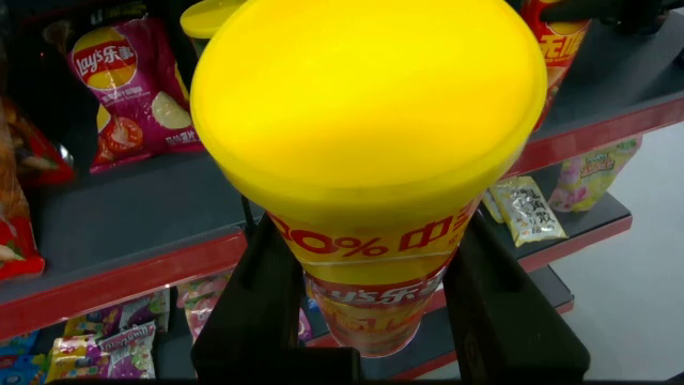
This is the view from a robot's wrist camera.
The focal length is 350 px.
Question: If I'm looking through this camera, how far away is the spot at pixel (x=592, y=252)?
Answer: 137.7 centimeters or so.

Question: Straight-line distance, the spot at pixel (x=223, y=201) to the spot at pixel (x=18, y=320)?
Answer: The distance is about 23.8 centimeters.

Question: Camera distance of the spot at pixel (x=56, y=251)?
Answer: That's 39.0 centimeters.

